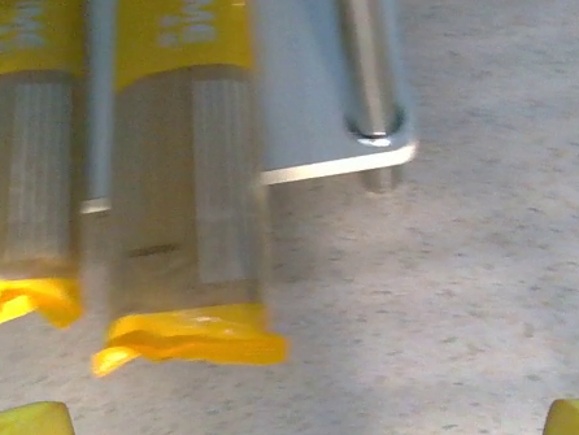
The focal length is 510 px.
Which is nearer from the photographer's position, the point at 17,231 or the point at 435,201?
the point at 17,231

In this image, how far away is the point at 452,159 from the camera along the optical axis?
1.058ft

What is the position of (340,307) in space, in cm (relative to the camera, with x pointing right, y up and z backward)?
(3.1, -5.4, -30.1)

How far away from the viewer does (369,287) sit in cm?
30.2

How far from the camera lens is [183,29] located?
281 millimetres

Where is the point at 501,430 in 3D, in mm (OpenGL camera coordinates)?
(112, -112, -259)

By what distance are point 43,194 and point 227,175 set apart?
0.099m

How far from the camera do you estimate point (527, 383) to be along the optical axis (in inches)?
10.43

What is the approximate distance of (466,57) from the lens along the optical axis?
1.141ft

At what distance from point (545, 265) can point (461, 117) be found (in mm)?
109

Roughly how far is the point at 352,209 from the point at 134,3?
17.8 centimetres

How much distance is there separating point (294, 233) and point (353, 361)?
0.290 ft

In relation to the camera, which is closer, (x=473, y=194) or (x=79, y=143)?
(x=79, y=143)

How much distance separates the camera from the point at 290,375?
0.959ft

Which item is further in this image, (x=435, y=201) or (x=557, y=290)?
(x=435, y=201)

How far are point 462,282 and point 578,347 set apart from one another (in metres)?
0.069

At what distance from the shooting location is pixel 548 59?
335 mm

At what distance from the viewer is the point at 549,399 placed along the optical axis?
0.260 meters

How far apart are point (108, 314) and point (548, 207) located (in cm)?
25.2

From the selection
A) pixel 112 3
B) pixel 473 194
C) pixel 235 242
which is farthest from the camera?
pixel 112 3

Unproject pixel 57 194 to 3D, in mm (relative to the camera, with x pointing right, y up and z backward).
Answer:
(-120, 12, -266)

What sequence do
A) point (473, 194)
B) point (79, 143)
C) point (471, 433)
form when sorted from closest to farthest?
point (471, 433), point (79, 143), point (473, 194)

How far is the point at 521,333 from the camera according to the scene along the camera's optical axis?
0.903ft
